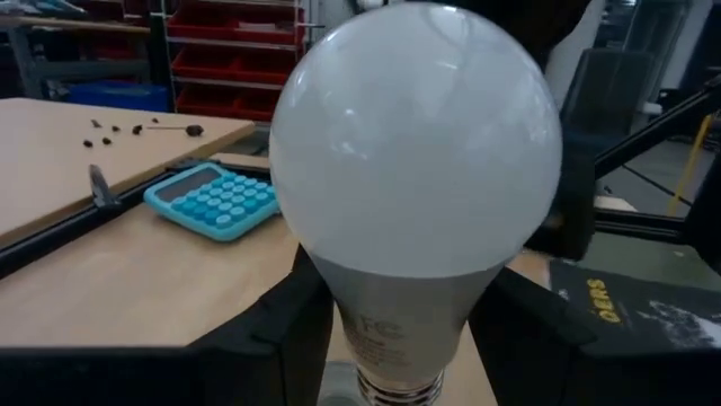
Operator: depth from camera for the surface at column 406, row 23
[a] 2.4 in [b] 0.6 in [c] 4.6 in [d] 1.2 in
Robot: a
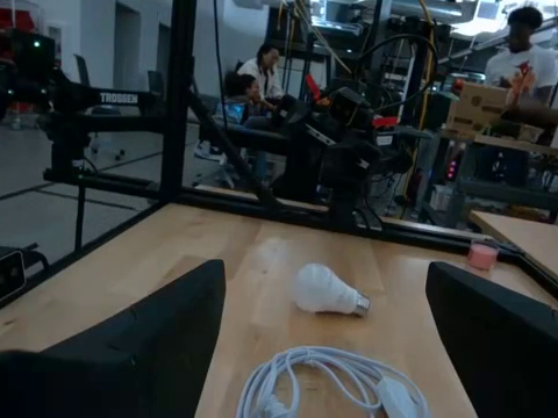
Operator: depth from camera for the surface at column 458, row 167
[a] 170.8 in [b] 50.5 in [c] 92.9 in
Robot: c
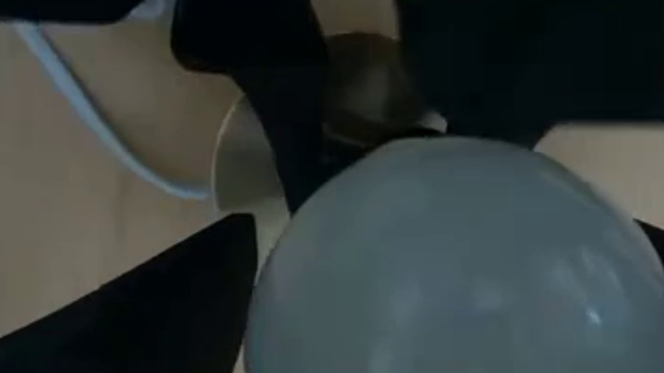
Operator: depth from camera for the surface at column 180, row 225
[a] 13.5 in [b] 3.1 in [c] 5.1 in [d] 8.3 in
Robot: d
